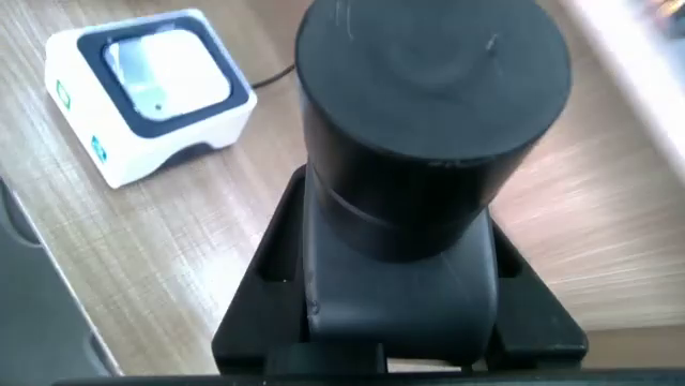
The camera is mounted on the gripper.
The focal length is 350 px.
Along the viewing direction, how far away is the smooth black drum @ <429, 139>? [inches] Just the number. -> 1.7
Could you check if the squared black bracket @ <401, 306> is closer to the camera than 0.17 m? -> Yep
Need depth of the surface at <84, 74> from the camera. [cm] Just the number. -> 23.0
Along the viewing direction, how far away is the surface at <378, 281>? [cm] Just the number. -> 6.9
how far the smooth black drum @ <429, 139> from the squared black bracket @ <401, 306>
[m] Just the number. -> 0.039
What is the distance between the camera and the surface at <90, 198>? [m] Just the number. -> 0.254
